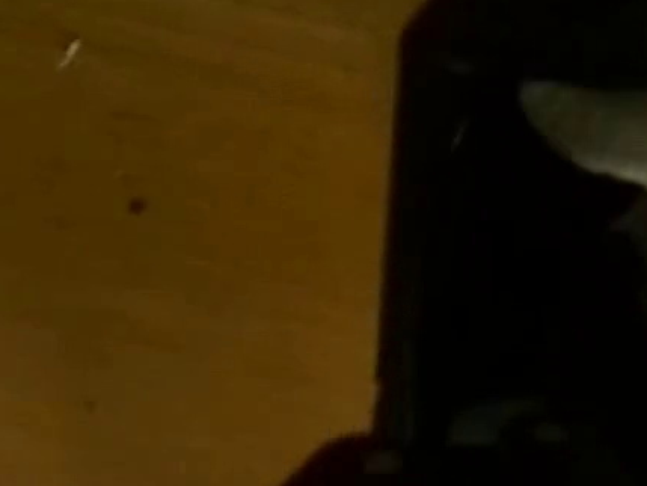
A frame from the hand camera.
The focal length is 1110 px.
Input: Report the depth value at the surface at (x=0, y=362).
1. 16 centimetres
2. 34 centimetres
Output: 2
Input: How far into the scene is the surface at (x=257, y=201), counting from the camera?
1. 44 centimetres
2. 29 centimetres
3. 67 centimetres
4. 101 centimetres
Output: 2
Input: Let me know the depth of the surface at (x=242, y=52).
1. 17 centimetres
2. 28 centimetres
Output: 2
Input: What's the z-distance of the surface at (x=162, y=316) from the camera?
1. 68 centimetres
2. 15 centimetres
3. 32 centimetres
Output: 3
Input: How far is the surface at (x=341, y=133) from where the picture was taken?
1. 87 centimetres
2. 49 centimetres
3. 28 centimetres
4. 16 centimetres
Output: 3
